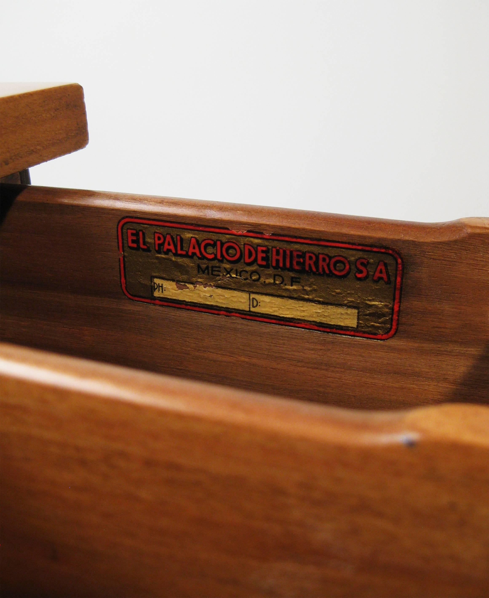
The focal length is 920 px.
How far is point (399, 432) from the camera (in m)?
0.14
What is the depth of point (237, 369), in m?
0.25
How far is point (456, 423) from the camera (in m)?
0.14
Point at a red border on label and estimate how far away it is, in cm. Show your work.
Position in the image: (274, 238)
Edges: (119, 250), (399, 298)
Size in the image = √((399 - 119)² + (298 - 250)²) = 284 px
Actual size ≈ 7.1 cm
Distance = focal length · actual size / size in the image = 920 · 7.1 / 284 = 23.0 cm
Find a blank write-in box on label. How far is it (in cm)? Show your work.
Position in the image: (256, 303)
Edges: (152, 285), (356, 319)
Size in the image = √((356 - 152)² + (319 - 285)²) = 207 px
Actual size ≈ 5.4 cm
Distance = focal length · actual size / size in the image = 920 · 5.4 / 207 = 24.0 cm
